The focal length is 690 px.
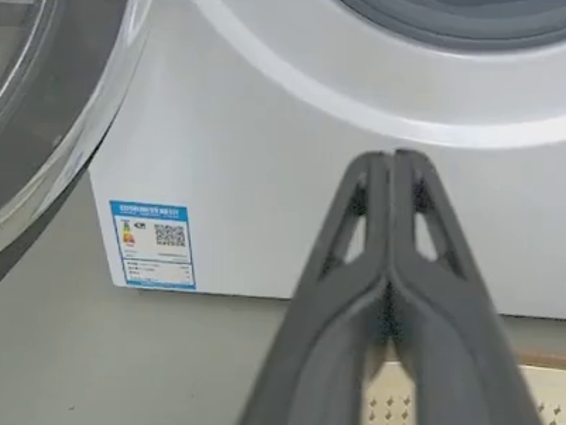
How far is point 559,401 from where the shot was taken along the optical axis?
1.663 ft

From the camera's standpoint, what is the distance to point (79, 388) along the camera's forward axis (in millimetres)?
671

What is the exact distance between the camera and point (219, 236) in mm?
648

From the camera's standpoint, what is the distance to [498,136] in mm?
537

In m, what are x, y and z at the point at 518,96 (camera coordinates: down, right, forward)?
(-0.090, 0.183, 0.520)

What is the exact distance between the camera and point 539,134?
1.732 ft

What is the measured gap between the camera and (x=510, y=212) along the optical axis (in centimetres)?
58.1

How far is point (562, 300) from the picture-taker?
0.648 meters

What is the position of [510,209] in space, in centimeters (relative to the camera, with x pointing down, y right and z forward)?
(-0.1, 19.4, 57.8)

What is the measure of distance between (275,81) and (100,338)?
1.066 ft

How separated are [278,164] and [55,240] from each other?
33.1cm

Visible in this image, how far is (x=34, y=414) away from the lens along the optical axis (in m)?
0.653

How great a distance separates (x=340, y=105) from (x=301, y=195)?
3.74 inches

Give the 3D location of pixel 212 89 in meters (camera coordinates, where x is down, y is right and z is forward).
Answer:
(-0.095, -0.055, 0.544)

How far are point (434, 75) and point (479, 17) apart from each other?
57 millimetres

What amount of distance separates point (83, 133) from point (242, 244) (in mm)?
334

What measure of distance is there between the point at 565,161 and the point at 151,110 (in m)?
0.335

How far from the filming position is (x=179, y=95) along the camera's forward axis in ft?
1.811
